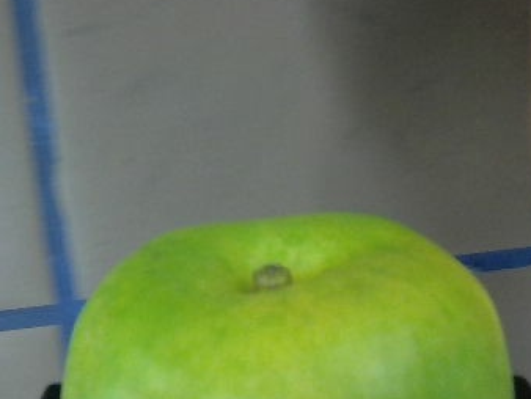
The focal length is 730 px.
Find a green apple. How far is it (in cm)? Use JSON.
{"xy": [303, 366], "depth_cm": 12.3}
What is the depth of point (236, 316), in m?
0.13
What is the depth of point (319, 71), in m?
0.29
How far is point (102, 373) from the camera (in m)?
0.13
